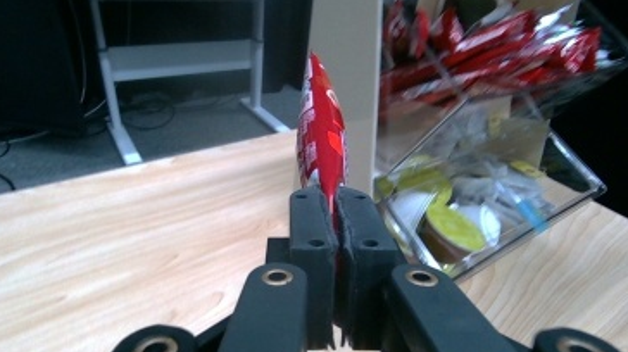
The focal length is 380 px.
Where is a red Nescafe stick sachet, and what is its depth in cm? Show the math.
Location: (321, 130)
Opposite edges: (297, 133), (344, 133)
Size in the image = 344 − 297 = 47 px
Actual size ≈ 1.8 cm
Depth = focal length × actual size / size in the image = 380 × 1.8 / 47 = 14.6 cm
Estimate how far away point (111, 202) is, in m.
0.41
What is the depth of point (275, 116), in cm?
214.0
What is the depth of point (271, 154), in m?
0.53
